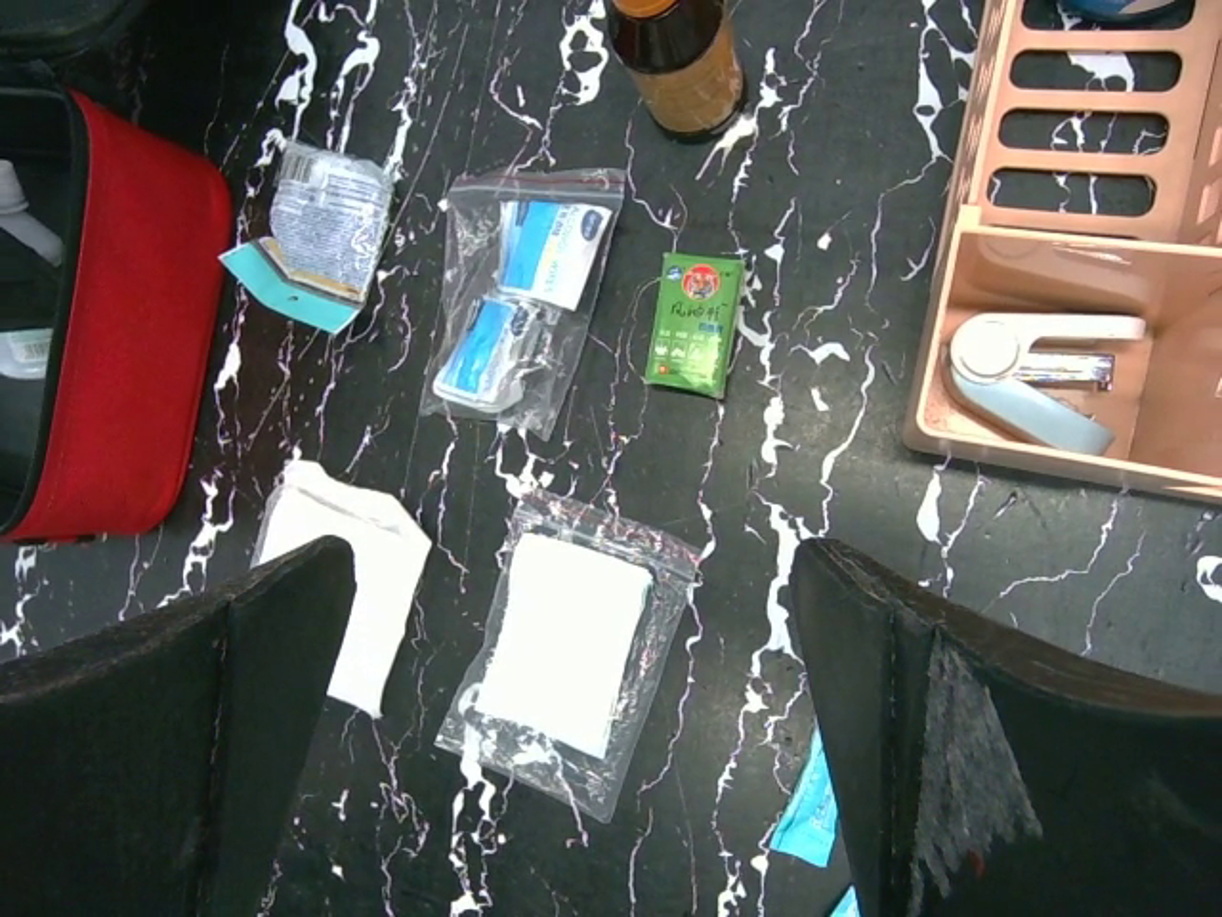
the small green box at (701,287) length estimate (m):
0.056
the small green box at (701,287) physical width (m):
0.033
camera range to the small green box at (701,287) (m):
0.316
